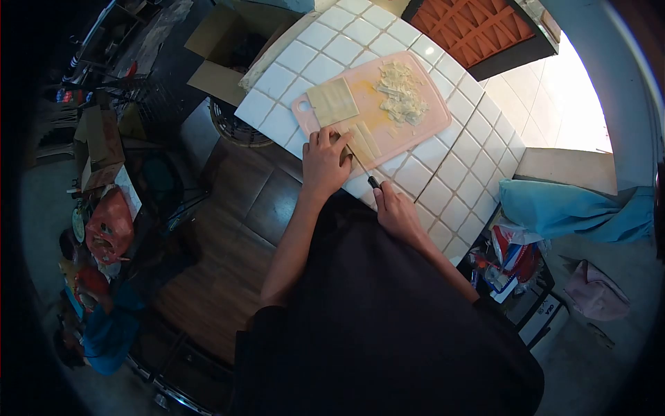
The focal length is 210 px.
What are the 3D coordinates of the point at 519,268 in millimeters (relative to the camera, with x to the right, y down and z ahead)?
(822, 277, 734)

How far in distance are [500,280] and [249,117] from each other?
3.685ft

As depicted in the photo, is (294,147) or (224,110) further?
(224,110)

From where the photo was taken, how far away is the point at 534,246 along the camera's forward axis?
70.6cm

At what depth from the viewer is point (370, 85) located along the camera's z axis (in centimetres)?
44.2

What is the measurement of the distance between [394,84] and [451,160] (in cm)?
24.3

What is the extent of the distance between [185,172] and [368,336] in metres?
1.783

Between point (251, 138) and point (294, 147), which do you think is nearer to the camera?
point (294, 147)

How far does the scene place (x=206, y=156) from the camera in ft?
4.333

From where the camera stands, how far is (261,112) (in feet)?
1.452

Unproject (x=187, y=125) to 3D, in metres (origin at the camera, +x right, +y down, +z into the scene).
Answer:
(-1.289, -0.682, 1.267)

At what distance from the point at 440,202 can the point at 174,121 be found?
2.028m

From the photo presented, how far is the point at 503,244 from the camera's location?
0.573 metres

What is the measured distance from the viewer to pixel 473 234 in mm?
553

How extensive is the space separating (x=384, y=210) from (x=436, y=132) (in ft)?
0.845

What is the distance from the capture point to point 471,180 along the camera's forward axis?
20.45 inches

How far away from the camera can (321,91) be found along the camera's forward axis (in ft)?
1.442

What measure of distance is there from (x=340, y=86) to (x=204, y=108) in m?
1.391

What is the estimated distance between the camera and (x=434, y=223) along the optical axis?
535mm

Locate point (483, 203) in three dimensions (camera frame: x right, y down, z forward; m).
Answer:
(0.409, -0.017, 0.541)
